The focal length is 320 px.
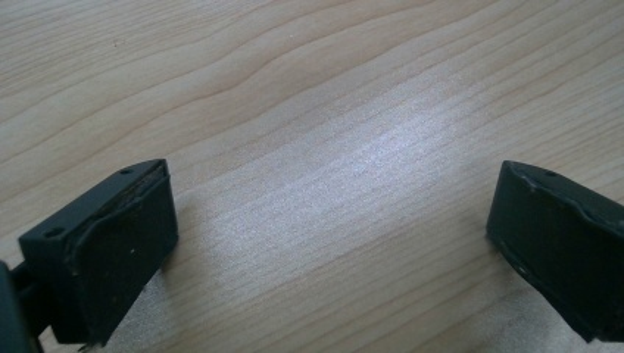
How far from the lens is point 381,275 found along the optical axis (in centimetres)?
9.4

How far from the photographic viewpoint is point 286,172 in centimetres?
10.5

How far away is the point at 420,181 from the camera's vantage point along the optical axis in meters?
0.106

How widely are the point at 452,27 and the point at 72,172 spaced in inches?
5.97

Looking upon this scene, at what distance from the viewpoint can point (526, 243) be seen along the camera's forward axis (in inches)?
3.01

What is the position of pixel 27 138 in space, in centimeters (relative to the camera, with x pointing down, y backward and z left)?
(-1.3, -10.7, 9.6)

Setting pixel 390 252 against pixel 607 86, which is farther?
pixel 607 86

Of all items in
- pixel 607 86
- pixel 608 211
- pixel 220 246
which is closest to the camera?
pixel 608 211

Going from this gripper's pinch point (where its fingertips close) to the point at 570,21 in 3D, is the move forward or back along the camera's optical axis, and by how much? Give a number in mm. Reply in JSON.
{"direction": "forward", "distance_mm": 24}

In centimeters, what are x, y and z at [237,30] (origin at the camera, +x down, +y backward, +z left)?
(-5.9, -12.7, 3.0)

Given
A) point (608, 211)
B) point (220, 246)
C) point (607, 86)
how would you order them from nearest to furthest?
point (608, 211) → point (220, 246) → point (607, 86)

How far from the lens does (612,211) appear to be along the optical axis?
0.204 ft

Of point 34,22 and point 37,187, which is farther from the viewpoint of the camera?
point 34,22

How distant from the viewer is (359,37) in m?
0.128

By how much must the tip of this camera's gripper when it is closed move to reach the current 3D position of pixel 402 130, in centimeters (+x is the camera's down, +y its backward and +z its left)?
(-1.8, -0.1, -2.2)

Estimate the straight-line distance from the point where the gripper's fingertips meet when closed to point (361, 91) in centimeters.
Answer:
3.5

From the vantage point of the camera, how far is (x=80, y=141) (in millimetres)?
107

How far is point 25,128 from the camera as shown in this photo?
10.8cm

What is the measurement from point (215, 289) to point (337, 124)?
2.60 inches

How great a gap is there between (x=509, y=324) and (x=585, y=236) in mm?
42

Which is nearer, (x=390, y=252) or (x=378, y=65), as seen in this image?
(x=390, y=252)

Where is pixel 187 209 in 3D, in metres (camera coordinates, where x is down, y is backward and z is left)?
(0.010, -0.100, 0.039)

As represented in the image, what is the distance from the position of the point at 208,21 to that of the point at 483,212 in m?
0.125

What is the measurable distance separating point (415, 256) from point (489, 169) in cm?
4.1

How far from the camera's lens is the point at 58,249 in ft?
0.172

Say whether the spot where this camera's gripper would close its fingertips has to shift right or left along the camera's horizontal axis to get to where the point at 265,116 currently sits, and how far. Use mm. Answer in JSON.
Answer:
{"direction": "left", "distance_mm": 26}
